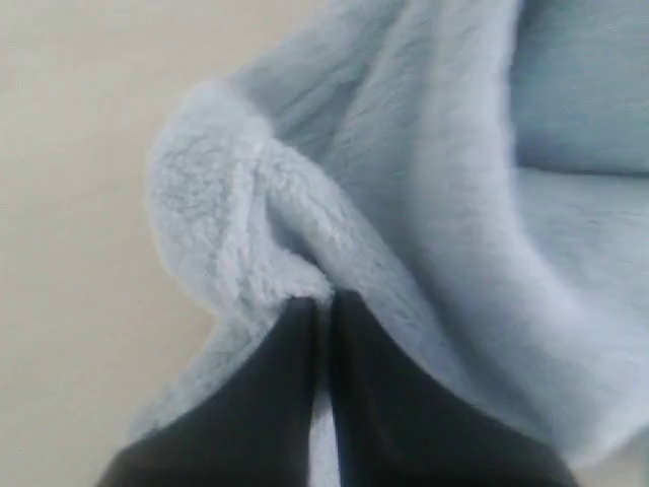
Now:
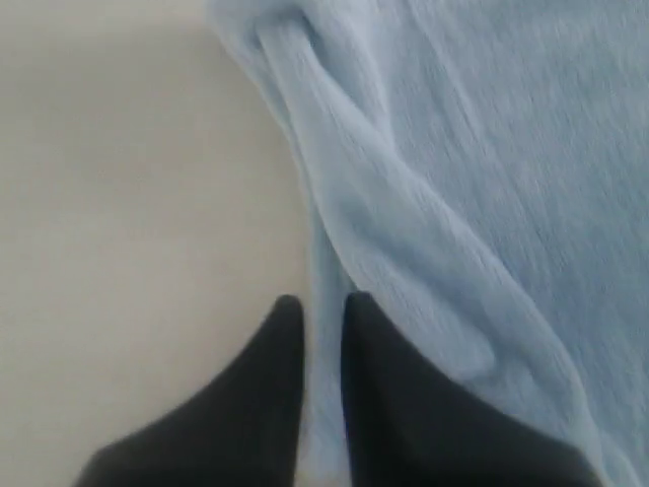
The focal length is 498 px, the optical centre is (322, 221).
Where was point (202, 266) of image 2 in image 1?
out of view
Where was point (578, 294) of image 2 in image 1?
out of view
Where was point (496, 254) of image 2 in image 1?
out of view
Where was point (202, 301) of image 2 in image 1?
out of view
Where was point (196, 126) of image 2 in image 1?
out of view
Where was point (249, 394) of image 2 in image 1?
on the gripper
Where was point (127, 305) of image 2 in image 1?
out of view
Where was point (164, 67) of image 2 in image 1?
out of view
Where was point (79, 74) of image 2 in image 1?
out of view
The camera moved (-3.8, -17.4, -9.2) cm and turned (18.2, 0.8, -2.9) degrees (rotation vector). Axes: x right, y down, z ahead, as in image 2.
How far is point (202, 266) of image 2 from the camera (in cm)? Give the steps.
Same point in image 1: out of view, so can't triangulate
Depth by eye ≈ 26.7 cm
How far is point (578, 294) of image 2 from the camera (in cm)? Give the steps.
Same point in image 1: out of view, so can't triangulate
Depth by eye ≈ 26.4 cm
